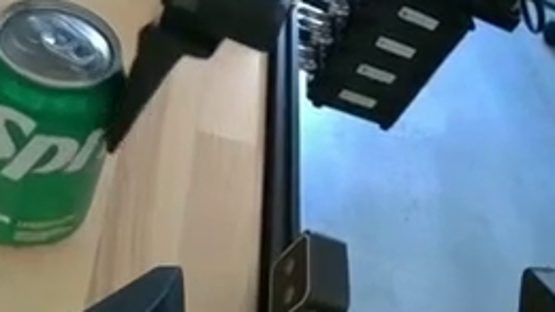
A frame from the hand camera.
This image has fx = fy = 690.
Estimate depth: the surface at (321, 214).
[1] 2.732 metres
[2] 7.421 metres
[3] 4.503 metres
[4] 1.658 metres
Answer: [4]
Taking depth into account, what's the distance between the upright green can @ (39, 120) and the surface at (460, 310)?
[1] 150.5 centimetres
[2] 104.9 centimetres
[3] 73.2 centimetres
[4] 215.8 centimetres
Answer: [1]
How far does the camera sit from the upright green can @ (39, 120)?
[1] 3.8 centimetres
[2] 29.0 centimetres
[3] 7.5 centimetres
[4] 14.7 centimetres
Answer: [2]
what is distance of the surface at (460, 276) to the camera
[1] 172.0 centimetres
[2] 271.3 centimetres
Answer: [1]
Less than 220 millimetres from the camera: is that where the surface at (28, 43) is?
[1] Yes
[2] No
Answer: [2]
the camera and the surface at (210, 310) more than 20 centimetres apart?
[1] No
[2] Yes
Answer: [2]
